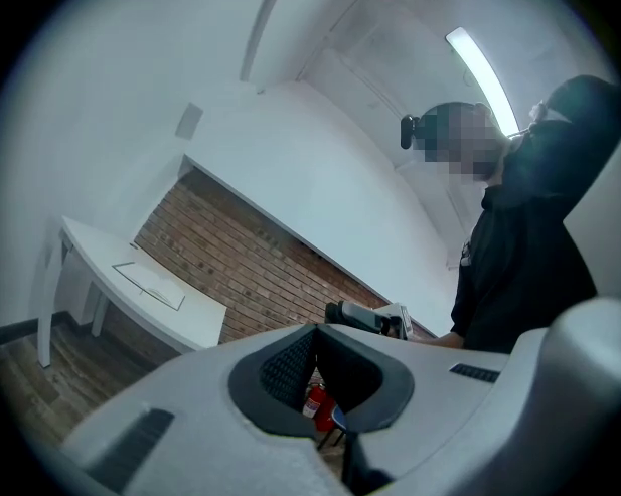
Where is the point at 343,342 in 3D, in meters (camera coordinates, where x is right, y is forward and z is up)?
(0.019, 0.079, -0.055)

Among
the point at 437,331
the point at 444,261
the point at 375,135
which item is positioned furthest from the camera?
the point at 444,261

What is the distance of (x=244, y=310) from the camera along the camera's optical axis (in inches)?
37.95

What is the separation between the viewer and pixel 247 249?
1037mm

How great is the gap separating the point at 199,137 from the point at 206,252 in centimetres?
82.8

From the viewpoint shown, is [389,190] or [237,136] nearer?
[237,136]

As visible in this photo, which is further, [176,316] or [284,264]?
[284,264]

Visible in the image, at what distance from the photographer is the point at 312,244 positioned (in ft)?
3.66

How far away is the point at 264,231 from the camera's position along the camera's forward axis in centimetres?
110.9

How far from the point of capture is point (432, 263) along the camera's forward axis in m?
2.01

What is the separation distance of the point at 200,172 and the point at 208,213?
1.141 ft

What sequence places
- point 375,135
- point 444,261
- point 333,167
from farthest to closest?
point 444,261, point 375,135, point 333,167

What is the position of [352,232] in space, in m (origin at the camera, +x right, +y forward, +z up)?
(0.367, 1.293, 0.132)

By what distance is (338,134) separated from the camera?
55.63 inches

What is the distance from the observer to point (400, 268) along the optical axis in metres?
1.56

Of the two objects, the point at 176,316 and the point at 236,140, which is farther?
the point at 236,140

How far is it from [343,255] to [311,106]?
1.63 metres

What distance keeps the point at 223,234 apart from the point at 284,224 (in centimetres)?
42.9

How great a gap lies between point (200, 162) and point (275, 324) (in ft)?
4.10

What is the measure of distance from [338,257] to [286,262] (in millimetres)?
413

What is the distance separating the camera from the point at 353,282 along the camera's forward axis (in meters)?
1.42

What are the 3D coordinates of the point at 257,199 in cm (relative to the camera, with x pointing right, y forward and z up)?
(-35.7, 96.4, 32.3)

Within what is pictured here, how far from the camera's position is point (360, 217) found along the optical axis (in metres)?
1.36
